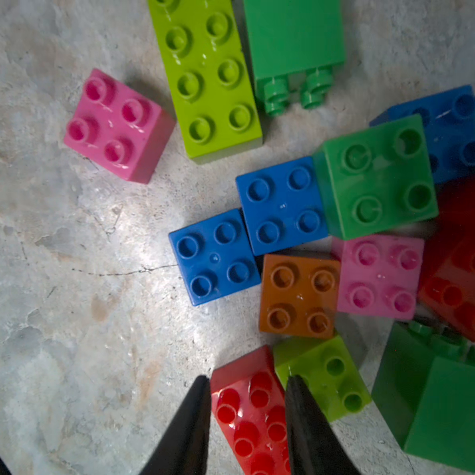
- Which word, left or right, makes 'the single pink brick at (x=118, y=124) is not to the ___ of the gripper' true from the camera's view?
- Right.
- Turned upside down by a half turn, would the image show the single pink brick at (x=118, y=124) in its right half?
- Yes.
